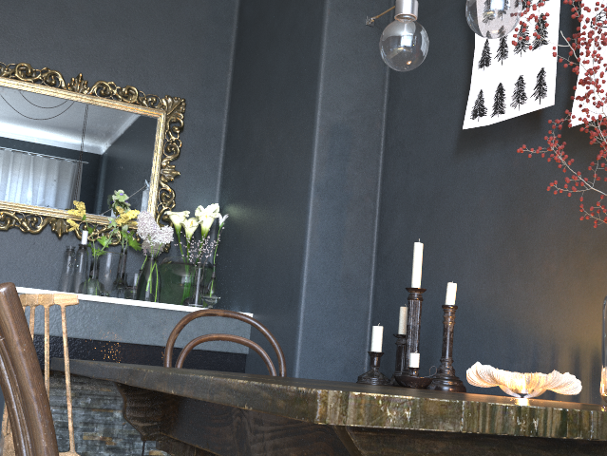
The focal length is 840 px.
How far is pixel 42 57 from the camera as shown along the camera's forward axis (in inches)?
155

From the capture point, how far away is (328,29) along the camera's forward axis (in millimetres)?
3315

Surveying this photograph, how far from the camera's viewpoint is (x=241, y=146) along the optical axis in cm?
401

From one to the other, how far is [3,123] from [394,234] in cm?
187

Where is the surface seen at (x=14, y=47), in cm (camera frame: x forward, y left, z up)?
(389, 132, 83)

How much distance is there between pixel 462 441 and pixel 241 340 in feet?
5.58

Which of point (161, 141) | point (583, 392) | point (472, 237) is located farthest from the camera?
point (161, 141)

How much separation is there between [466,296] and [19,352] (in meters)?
1.95

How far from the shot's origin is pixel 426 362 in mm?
2846

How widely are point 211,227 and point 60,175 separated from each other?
2.51ft

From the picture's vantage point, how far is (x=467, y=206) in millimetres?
2761

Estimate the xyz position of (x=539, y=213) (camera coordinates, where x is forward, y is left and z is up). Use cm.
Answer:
(243, -68, 4)

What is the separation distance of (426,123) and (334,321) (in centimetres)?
81

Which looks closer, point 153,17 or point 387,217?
point 387,217

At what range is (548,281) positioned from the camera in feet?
7.71

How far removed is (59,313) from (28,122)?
1.07 m

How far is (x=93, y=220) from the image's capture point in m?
3.90

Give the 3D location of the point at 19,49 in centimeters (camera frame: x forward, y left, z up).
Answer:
(389, 131, 82)

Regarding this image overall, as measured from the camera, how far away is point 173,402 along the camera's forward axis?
1.99 metres

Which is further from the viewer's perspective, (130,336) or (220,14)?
(220,14)

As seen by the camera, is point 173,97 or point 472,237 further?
point 173,97

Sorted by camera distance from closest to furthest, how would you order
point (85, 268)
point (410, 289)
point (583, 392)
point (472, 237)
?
point (583, 392) < point (410, 289) < point (472, 237) < point (85, 268)

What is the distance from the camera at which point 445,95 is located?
9.80 feet
